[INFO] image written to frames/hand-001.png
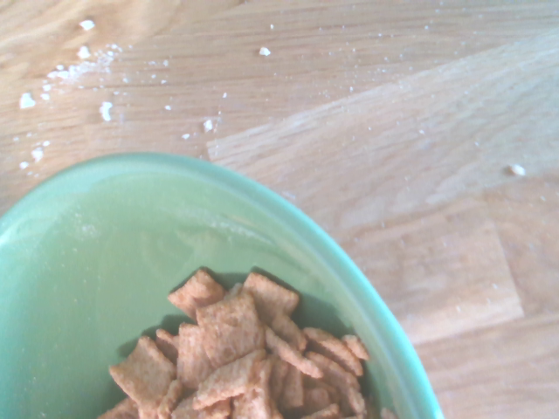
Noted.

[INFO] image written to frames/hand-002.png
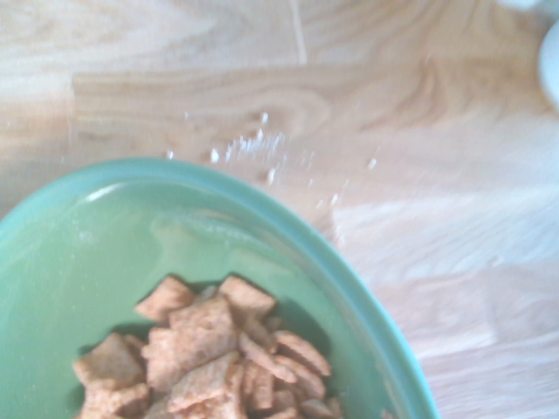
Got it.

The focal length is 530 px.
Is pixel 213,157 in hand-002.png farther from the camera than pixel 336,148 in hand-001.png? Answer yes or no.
Yes
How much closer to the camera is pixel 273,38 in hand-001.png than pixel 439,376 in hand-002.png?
12.1 centimeters
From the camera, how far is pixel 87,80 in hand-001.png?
22.6 centimeters
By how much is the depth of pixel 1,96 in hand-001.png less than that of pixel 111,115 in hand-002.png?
8.7 centimeters
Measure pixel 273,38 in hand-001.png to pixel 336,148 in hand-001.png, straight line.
5.2 centimeters
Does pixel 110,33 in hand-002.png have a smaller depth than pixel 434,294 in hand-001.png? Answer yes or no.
No
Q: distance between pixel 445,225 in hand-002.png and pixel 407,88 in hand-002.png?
9.9 centimeters
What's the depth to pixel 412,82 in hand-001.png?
20.5 centimeters
